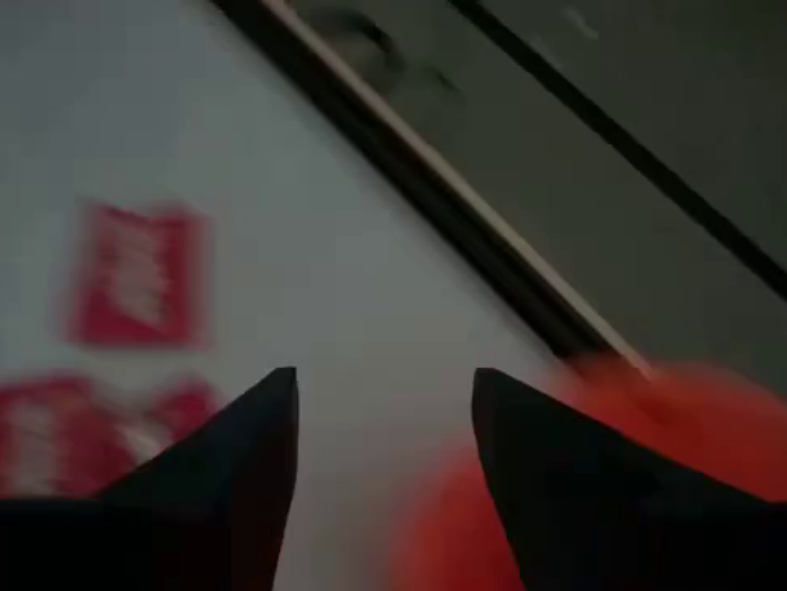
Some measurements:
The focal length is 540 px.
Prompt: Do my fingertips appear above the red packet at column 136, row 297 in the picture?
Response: No.

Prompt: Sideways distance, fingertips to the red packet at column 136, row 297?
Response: 129 mm to the left.

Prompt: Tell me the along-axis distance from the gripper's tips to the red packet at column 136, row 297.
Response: ~194 mm.

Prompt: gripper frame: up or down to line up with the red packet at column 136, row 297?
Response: Down.

